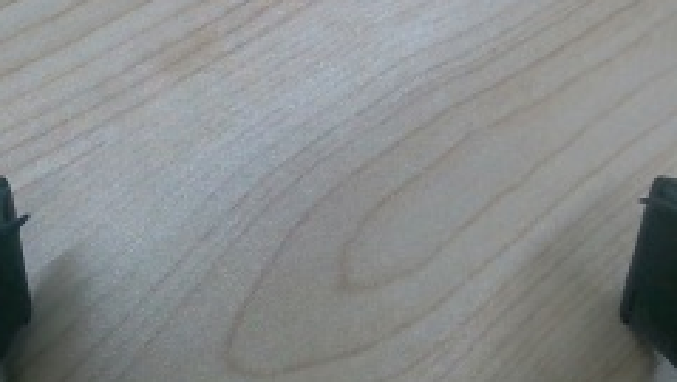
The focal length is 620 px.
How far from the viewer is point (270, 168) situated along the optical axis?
0.351 feet

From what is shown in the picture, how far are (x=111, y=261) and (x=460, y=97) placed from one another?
0.068 m

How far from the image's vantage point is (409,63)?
0.118m

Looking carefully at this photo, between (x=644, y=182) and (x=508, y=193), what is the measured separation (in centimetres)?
2.4

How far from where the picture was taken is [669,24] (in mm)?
127

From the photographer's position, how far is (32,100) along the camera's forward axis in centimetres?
10.8

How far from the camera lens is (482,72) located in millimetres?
119

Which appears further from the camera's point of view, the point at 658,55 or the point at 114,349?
the point at 658,55

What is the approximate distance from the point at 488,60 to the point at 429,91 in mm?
14

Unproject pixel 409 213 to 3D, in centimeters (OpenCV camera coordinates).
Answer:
(1.2, 0.4, 10.6)

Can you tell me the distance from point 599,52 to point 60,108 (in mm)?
101

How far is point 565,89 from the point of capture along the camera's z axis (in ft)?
0.389

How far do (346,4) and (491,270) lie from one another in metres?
0.058

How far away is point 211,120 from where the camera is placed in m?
0.110

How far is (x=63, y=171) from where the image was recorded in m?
0.103

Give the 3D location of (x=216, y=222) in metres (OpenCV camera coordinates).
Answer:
(-0.021, 0.005, 0.102)

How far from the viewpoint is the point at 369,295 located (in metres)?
0.100

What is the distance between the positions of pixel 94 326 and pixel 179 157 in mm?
32

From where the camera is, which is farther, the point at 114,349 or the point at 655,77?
the point at 655,77

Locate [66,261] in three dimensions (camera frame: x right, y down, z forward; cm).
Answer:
(-4.5, 1.2, 9.7)
